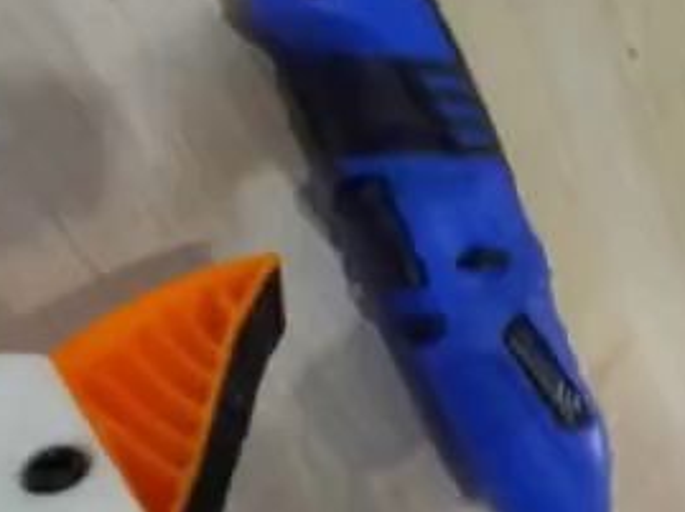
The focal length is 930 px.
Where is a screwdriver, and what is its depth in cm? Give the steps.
Location: (434, 230)
Edges: (355, 288), (525, 219)
Apparent size = √((525 − 355)² + (288 − 219)²) = 183 px
Physical size ≈ 5.1 cm
Depth = focal length × physical size ÷ apparent size = 930 × 5.1 ÷ 183 = 25.9 cm
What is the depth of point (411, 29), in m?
0.22
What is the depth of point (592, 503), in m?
0.28
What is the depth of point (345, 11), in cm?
21.4
